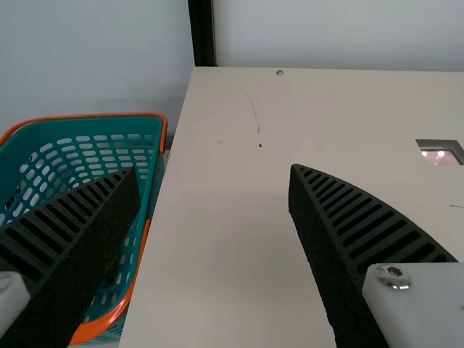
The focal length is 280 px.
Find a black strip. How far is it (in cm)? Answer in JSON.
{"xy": [199, 32], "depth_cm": 51.7}
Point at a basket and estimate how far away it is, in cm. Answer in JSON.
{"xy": [54, 155], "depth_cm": 55.2}
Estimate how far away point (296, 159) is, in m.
0.39
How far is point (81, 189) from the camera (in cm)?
10.7
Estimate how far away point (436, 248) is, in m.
0.08
